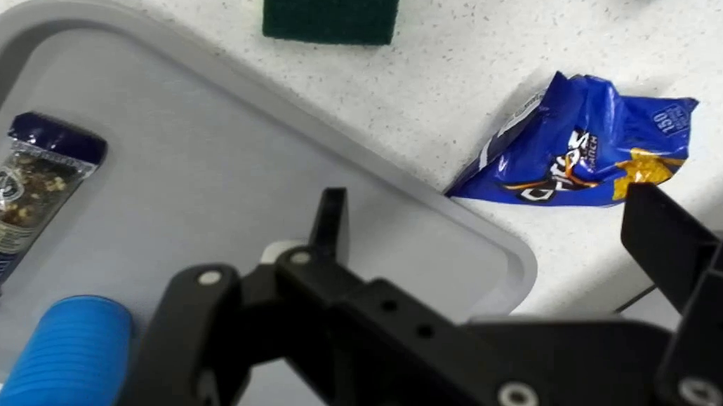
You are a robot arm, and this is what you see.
the blue chip bag at (568, 146) span across ... 11.5 cm
depth to the blue chip bag at (568, 146) ... 31.9 cm
